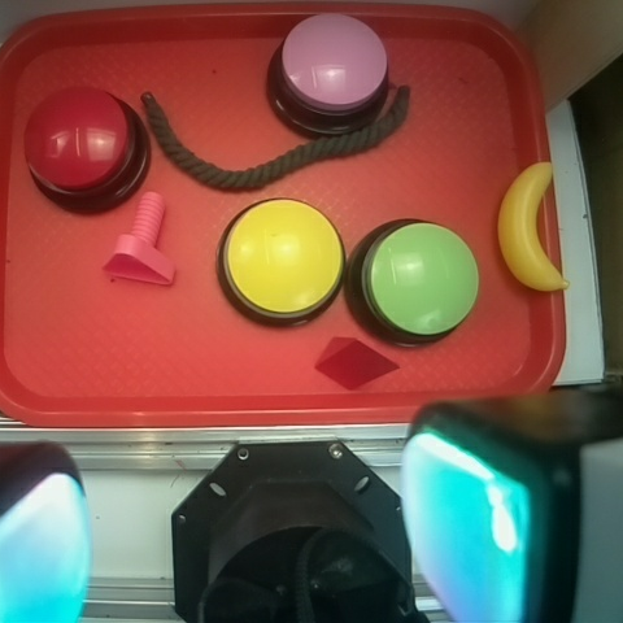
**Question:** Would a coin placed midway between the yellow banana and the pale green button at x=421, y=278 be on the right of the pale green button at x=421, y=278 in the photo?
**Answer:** yes

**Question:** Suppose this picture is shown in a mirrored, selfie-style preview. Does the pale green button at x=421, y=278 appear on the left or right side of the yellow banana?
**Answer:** right

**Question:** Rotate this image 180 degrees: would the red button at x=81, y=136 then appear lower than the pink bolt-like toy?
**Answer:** yes

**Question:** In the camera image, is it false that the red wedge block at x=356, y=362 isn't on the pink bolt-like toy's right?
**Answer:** yes

